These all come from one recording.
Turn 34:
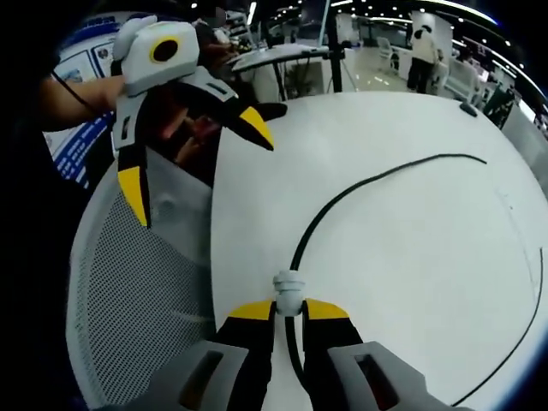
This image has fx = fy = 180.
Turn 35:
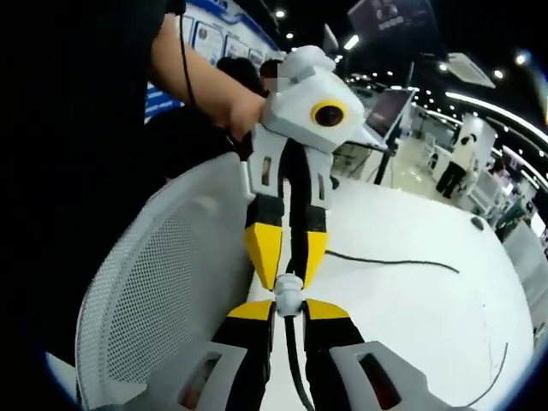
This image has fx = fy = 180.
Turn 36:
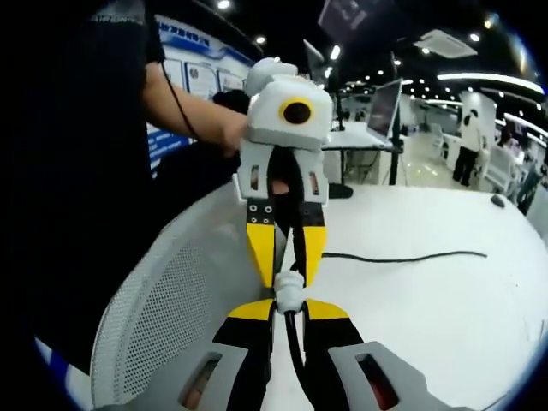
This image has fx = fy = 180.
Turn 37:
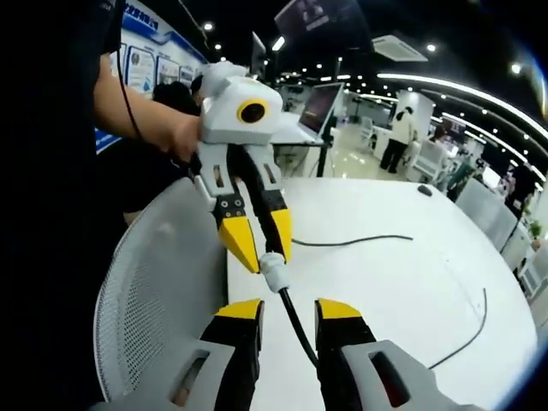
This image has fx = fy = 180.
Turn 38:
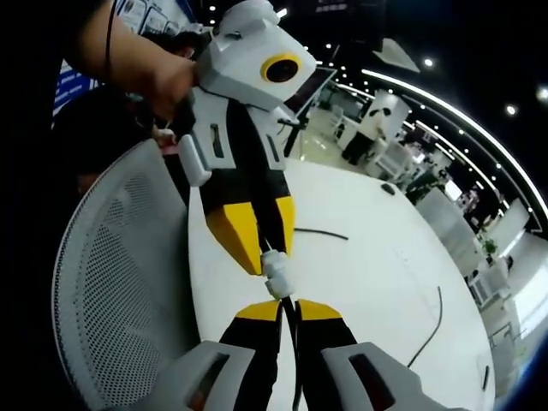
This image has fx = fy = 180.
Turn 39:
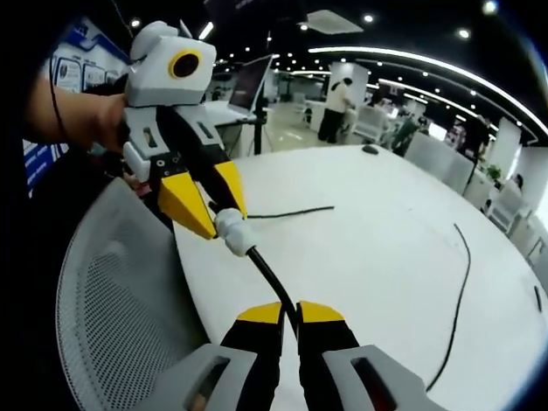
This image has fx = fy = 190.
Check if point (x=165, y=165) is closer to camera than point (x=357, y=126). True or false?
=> true
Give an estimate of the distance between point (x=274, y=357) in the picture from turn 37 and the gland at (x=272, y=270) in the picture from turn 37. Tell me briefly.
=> Just about 7.2 inches.
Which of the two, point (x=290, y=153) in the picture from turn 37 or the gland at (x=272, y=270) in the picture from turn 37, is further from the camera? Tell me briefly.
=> Point (x=290, y=153) in the picture from turn 37 is the farther one.
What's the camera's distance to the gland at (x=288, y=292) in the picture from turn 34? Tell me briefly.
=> Estimated at 4.5 inches.
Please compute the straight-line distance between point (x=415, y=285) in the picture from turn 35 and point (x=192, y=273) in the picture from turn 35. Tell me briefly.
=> I get 16.1 inches.
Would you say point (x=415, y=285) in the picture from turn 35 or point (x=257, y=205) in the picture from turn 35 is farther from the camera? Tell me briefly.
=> Point (x=415, y=285) in the picture from turn 35 is the farther one.
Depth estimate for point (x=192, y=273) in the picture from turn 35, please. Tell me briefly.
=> It's 8.3 inches away.
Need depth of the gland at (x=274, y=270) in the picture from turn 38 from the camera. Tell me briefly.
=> The depth is 4.3 inches.
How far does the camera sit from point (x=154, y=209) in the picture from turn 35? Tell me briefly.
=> That's 7.1 inches.
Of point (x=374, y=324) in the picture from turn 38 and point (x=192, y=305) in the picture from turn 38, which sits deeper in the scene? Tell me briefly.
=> Farther: point (x=374, y=324) in the picture from turn 38
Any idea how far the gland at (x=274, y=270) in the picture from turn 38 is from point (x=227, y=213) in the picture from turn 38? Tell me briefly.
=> They're about 1.8 inches apart.
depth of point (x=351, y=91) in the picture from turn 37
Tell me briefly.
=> Somewhere near 187.3 inches.
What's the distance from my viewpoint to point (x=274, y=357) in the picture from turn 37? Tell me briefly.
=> Its depth is about 8.0 inches.
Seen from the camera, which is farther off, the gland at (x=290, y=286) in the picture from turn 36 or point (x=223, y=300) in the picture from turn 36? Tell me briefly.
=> Point (x=223, y=300) in the picture from turn 36 sits farther back.
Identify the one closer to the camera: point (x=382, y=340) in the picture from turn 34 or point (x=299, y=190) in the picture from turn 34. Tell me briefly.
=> Point (x=382, y=340) in the picture from turn 34 is nearer.
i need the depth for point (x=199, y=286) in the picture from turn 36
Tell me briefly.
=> I'd estimate 8.3 inches.
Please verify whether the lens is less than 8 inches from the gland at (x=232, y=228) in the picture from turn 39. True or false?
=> true
